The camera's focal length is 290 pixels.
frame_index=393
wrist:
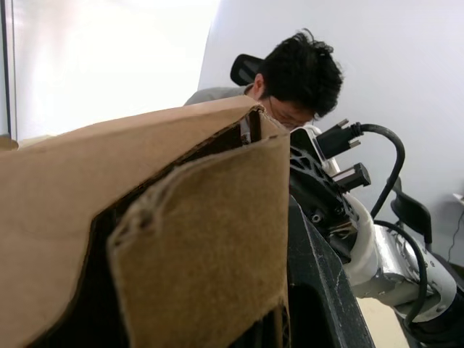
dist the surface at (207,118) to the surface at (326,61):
0.780 m.
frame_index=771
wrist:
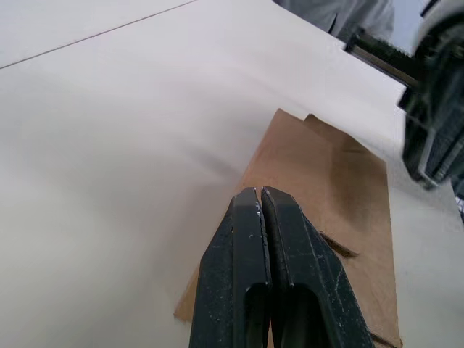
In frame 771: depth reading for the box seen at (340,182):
0.129 m.
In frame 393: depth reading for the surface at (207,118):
0.059 m.
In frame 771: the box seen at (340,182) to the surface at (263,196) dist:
0.058 m.
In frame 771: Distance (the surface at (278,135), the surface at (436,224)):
0.207 m.
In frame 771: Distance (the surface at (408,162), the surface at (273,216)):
0.063 m.
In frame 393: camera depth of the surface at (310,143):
0.216 m.
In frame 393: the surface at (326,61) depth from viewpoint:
0.743 m.
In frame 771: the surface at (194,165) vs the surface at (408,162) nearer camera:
The surface at (408,162).
